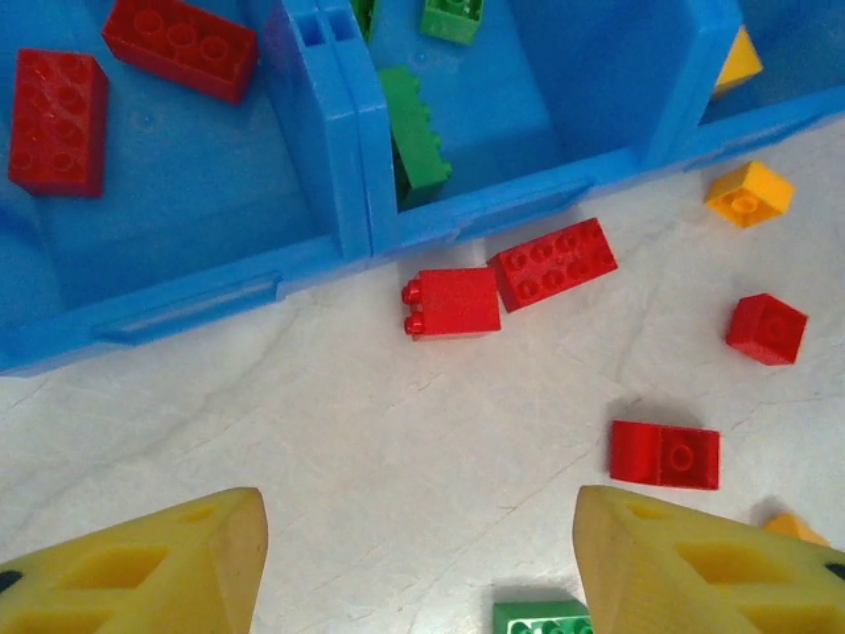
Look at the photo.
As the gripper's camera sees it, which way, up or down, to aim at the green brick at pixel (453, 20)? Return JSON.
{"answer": "up"}
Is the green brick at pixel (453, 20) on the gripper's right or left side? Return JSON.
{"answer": "right"}
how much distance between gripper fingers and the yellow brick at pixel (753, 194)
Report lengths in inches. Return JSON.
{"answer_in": 12}
